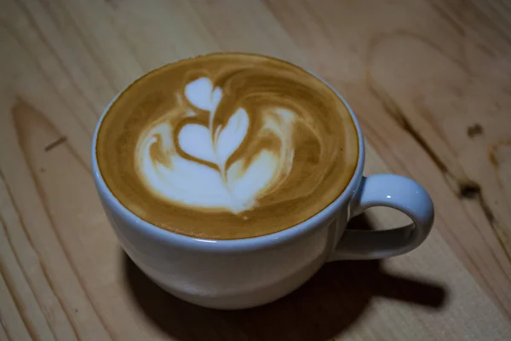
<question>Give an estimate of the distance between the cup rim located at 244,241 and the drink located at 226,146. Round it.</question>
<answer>Approximately 0.05 m</answer>
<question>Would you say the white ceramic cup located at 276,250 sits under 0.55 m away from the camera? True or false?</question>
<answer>True</answer>
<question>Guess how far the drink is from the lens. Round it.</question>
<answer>Approximately 0.30 m</answer>
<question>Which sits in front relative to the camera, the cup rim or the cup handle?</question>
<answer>The cup rim</answer>
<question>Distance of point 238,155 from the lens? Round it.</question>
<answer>Approximately 0.30 m</answer>
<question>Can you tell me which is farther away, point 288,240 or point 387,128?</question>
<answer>Point 387,128</answer>
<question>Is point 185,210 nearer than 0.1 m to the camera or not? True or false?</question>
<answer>False</answer>
